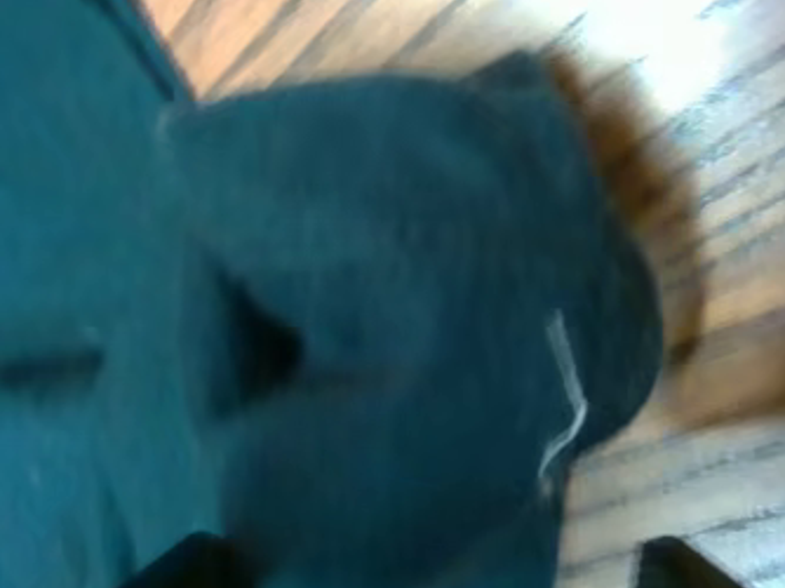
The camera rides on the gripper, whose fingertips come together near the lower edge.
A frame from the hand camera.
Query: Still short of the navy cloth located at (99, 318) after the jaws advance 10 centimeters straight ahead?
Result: no
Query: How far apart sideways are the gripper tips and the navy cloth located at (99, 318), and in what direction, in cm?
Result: My estimate is 6.4 centimeters left.
